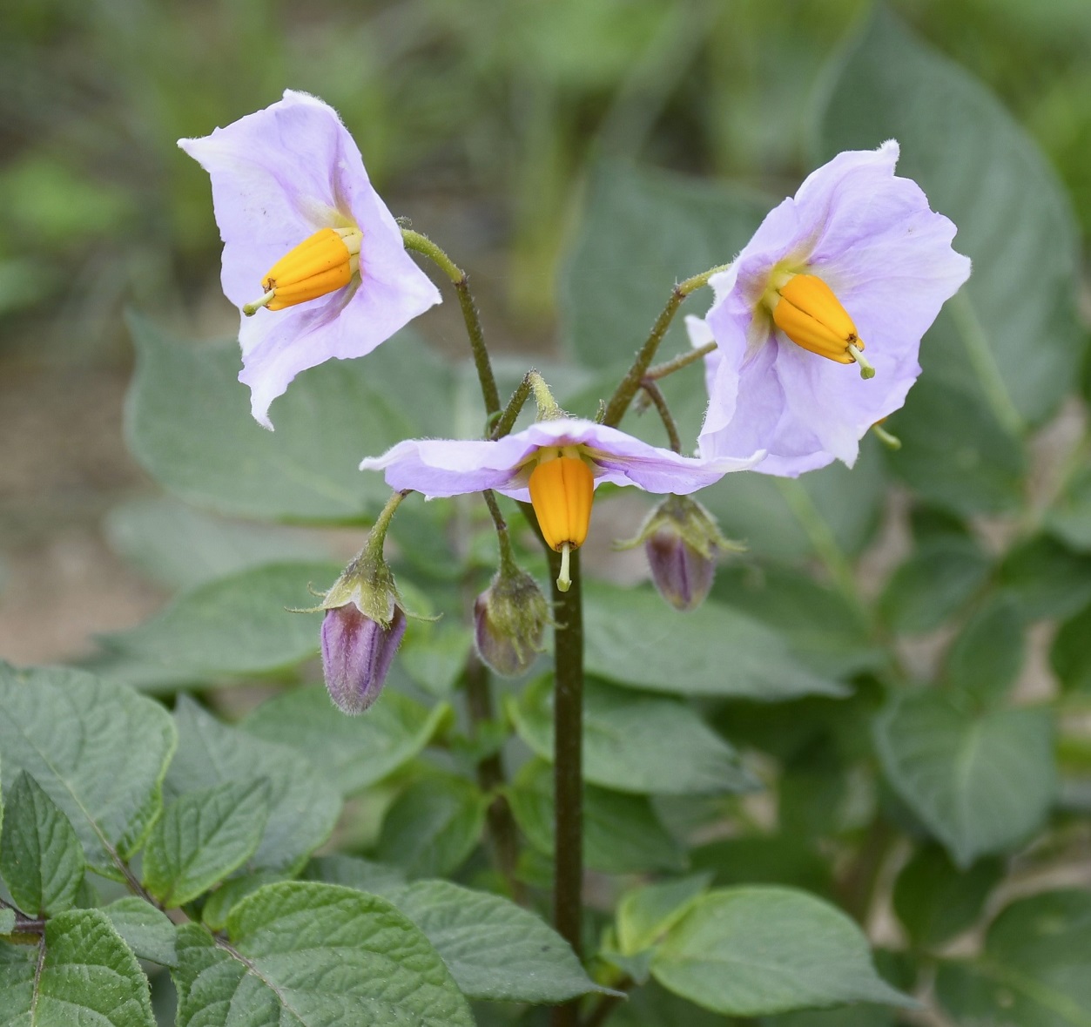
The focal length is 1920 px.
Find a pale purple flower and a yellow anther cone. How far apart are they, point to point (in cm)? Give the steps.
Pale purple flower: pixel (524, 449), depth ≈ 12.9 cm
Yellow anther cone: pixel (311, 268), depth ≈ 13.6 cm
Offset in the image plane ≈ 2.0 cm
Depth offset = 13.6 - 12.9 = 0.7 cm
Total distance = √(offset in the image plane² + depth offset²) = √(2.0² + 0.7²) = 2.1 cm
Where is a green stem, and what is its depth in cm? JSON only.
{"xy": [467, 311], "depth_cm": 14.0}
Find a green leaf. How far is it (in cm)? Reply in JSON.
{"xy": [1000, 277], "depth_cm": 21.9}
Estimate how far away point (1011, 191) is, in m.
0.217
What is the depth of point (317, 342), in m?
0.138
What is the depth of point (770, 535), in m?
0.213
